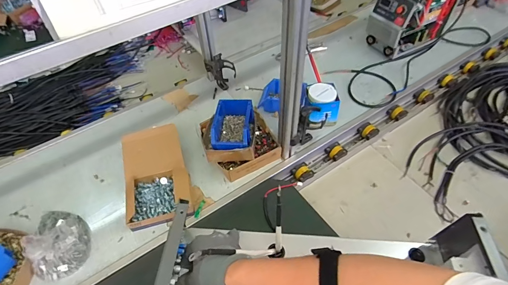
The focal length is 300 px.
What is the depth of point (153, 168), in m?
0.801
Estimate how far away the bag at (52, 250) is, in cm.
73.9
